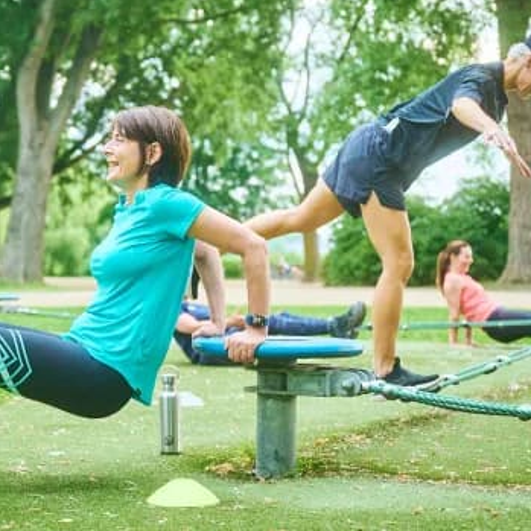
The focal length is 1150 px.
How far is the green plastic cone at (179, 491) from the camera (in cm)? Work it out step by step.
Endpoints: (146, 499), (219, 501)
True size ~ 26.3 cm
Apparent size = sqrt((219 - 146)**2 + (501 - 499)**2) = 73 px
Distance from the camera = focal length * true size / apparent size = 1150 * 26.3 / 73 = 414.3 cm
